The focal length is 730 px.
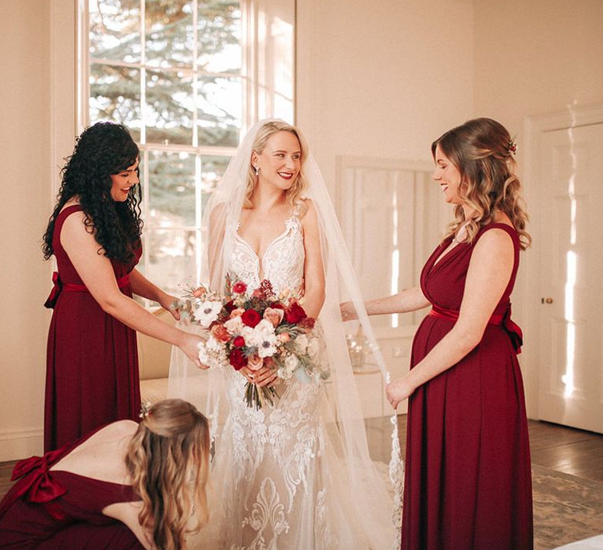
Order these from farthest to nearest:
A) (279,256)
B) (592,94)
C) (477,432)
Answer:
(592,94) → (279,256) → (477,432)

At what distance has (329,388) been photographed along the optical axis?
12.2 feet

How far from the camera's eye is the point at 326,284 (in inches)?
129

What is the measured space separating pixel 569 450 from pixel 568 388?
3.01 ft

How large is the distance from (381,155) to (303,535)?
14.7 ft

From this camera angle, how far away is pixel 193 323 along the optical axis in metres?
3.02

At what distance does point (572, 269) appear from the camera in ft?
21.0

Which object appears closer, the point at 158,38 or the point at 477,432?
the point at 477,432

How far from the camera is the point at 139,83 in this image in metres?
5.89

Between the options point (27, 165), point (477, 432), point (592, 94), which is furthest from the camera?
point (592, 94)

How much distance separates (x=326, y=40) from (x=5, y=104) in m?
2.83

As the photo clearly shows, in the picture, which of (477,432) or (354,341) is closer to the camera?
(477,432)

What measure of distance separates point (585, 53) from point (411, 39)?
161 centimetres

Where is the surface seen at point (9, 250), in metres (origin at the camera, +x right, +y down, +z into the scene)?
(-2.09, -0.17, 5.21)

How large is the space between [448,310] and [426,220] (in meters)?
4.69

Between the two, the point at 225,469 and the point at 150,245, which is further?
the point at 150,245

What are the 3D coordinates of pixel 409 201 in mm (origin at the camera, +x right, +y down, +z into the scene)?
(1061, -722, 7120)

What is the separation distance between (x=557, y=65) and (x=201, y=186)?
3344mm

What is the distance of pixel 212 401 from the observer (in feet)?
10.7

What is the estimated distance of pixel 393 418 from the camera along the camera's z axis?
2892 millimetres

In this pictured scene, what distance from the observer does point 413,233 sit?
23.5 ft

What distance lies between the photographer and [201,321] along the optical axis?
2697 millimetres

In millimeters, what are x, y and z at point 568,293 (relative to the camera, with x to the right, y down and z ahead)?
(2364, 166, 6440)
